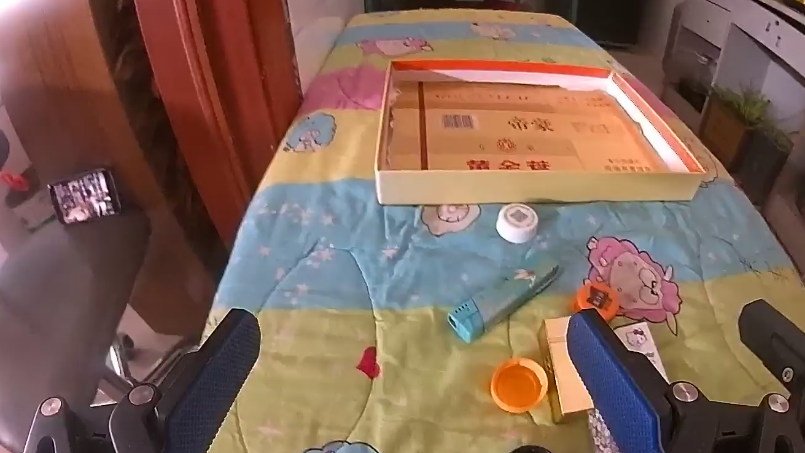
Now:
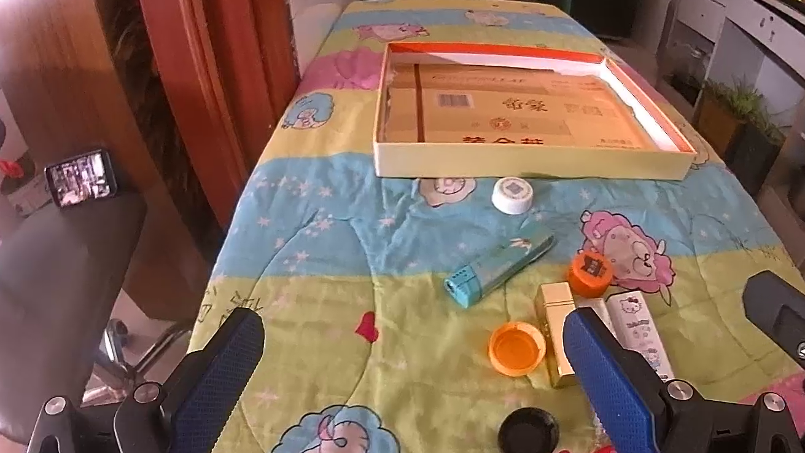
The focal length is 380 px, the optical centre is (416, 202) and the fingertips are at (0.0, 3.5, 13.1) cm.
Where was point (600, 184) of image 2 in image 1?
[607, 208]
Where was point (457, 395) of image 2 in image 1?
[458, 431]
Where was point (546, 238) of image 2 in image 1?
[551, 268]
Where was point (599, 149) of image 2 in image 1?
[607, 172]
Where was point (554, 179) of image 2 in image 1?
[559, 204]
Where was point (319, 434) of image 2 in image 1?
out of view
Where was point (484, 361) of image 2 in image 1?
[485, 398]
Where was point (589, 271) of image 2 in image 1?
[594, 303]
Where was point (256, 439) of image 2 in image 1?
out of view
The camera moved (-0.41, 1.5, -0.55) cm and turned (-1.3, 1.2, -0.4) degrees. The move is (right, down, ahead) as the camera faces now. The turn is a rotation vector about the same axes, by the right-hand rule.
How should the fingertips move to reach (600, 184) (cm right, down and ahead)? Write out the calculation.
In image 1: (607, 208)
Lens distortion: too large to triangulate
Estimated depth ≈ 29.7 cm
Right of the camera ≈ 15.8 cm
Down from the camera ≈ -1.6 cm
From the fingertips = (right, down, depth) − fingertips = (15.8, -1.6, 29.7) − (0.0, 3.5, 13.1) = (15.8, -5.1, 16.6) cm
Is that point where the fingertips would close? no
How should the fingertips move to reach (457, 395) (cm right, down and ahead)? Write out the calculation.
In image 1: (458, 431)
Lens distortion: too large to triangulate
Estimated depth ≈ 17.9 cm
Right of the camera ≈ 2.2 cm
Down from the camera ≈ 10.0 cm
From the fingertips = (right, down, depth) − fingertips = (2.2, 10.0, 17.9) − (0.0, 3.5, 13.1) = (2.2, 6.5, 4.8) cm
Is that point where the fingertips would close? no
